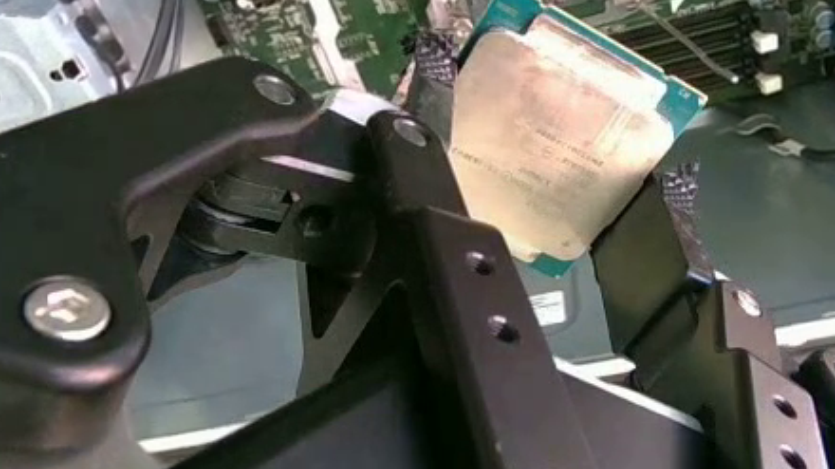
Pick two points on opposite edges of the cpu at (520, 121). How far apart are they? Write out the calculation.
Actual size ≈ 4.1 cm
Endpoints: (454, 82), (636, 191)
Size in the image = sqrt((636 - 454)^2 + (191 - 82)^2) = 212 px
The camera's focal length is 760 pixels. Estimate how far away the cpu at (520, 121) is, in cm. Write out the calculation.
Distance from the camera = focal length * actual size / size in the image = 760 * 4.1 / 212 = 14.7 cm
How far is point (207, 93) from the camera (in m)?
0.096
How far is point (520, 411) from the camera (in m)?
0.070
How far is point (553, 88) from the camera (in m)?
0.138
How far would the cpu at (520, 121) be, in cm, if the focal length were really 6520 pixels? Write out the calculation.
Distance from the camera = focal length * actual size / size in the image = 6520 * 4.1 / 212 = 126.1 cm
